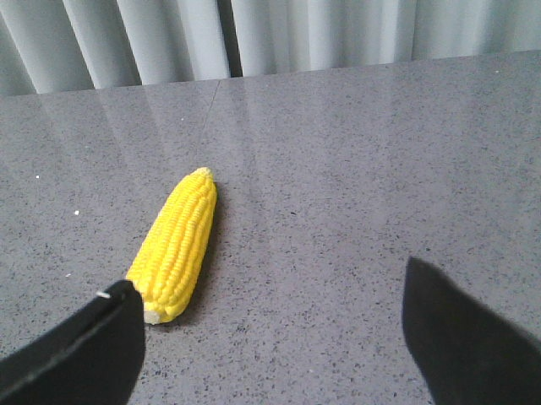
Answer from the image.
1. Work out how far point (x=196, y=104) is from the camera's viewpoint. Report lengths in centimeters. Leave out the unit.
63.4
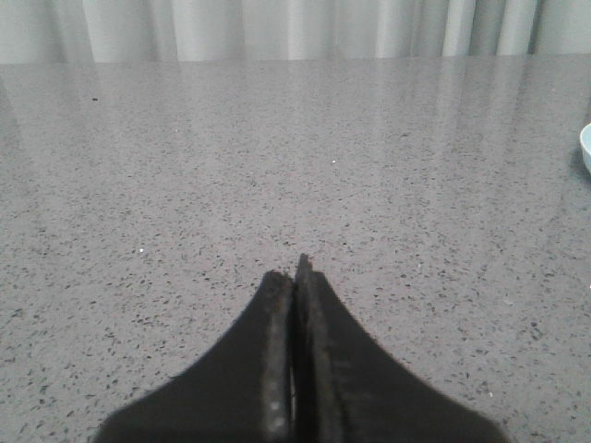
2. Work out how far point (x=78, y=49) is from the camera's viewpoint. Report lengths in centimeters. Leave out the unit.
72.5
